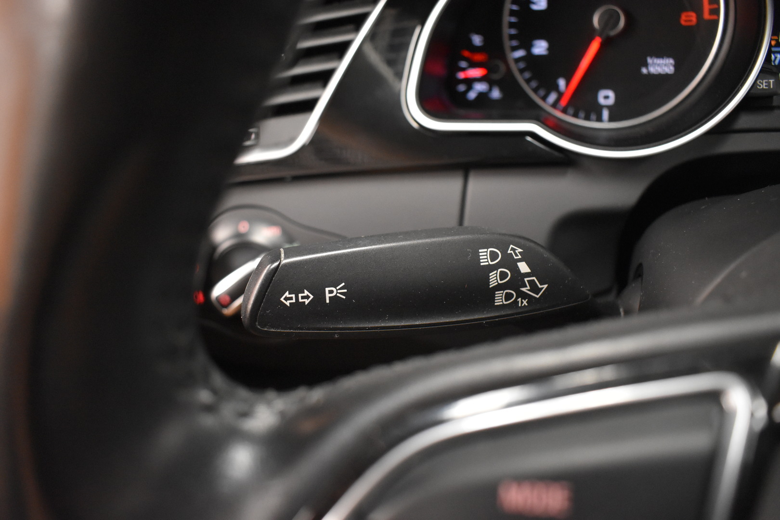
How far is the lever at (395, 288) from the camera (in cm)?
19.5
